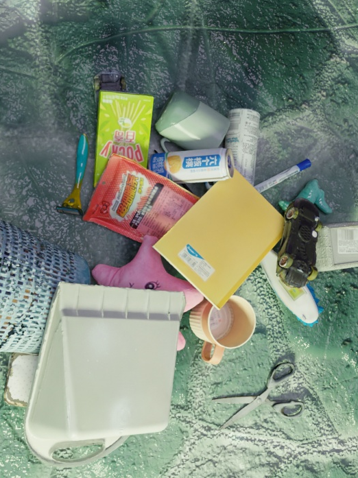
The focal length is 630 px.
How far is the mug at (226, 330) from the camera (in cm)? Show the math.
Edge pixels: (209, 301), (209, 363)
True span across the view ≈ 10.2 cm
Span in the image = 363 − 301 = 62 px
Depth = focal length × true span ÷ span in the image = 630 × 10.2 ÷ 62 = 103.6 cm
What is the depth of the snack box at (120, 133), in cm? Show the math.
Edge pixels: (101, 90), (97, 185)
True span across the view ≈ 15.4 cm
Span in the image = √((101 − 97)² + (185 − 90)²) = 95 px
Depth = focal length × true span ÷ span in the image = 630 × 15.4 ÷ 95 = 102.1 cm
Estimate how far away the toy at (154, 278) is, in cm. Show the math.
Edge pixels: (144, 235), (198, 303)
True span across the view ≈ 14.0 cm
Span in the image = √((198 − 144)² + (303 − 235)²) = 87 px
Depth = focal length × true span ÷ span in the image = 630 × 14.0 ÷ 87 = 101.4 cm
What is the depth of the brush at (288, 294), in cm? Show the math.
Edge pixels: (310, 182), (309, 326)
True span across the view ≈ 24.9 cm
Span in the image = √((310 − 309)² + (326 − 182)²) = 144 px
Depth = focal length × true span ÷ span in the image = 630 × 24.9 ÷ 144 = 108.9 cm
